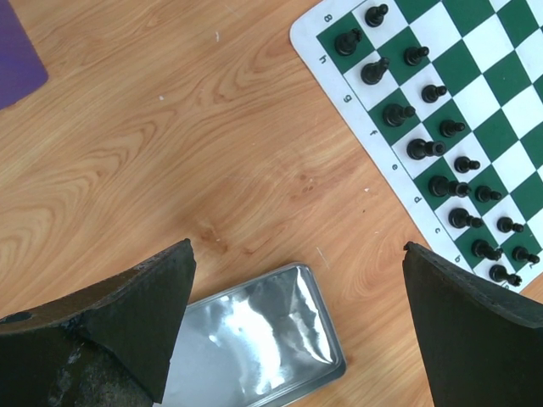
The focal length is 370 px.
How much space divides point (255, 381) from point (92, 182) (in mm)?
216

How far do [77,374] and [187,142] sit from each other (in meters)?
0.239

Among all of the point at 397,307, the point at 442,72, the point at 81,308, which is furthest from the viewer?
the point at 397,307

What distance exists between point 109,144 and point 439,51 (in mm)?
285

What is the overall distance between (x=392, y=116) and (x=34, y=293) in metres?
0.320

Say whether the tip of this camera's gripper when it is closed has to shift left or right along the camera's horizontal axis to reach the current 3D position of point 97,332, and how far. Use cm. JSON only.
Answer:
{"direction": "left", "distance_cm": 4.8}

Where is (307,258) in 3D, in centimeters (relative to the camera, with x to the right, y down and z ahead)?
(3.2, 4.8, 32.0)

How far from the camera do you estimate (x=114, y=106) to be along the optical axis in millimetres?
286

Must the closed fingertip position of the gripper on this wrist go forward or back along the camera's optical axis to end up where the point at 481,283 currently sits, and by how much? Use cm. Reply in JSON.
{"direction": "back", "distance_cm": 5.2}

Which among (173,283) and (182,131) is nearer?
(173,283)

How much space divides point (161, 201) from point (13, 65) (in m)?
0.126

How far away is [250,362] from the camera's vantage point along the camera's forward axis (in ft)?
1.059

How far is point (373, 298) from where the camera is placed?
0.333 m

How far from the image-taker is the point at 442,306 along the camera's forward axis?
0.106m

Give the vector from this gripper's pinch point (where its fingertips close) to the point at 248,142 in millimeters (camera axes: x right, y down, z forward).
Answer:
(-29, -68, 153)

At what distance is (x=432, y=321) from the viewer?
11.3cm

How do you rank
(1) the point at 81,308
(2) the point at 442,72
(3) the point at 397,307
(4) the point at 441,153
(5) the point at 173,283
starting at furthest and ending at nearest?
(3) the point at 397,307, (2) the point at 442,72, (4) the point at 441,153, (5) the point at 173,283, (1) the point at 81,308

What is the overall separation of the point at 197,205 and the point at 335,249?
0.125 meters

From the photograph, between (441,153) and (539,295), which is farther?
(539,295)

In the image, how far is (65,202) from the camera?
29.1 centimetres

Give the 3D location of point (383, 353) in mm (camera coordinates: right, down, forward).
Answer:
(108, 144, 342)

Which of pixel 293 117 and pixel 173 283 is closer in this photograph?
pixel 173 283

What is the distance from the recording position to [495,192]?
317 mm

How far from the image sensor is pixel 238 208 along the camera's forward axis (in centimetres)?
30.7

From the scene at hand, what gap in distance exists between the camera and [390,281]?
33.3cm

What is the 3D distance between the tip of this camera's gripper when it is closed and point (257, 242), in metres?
0.166

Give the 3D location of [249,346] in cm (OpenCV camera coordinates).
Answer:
(-1.8, 12.5, 32.0)
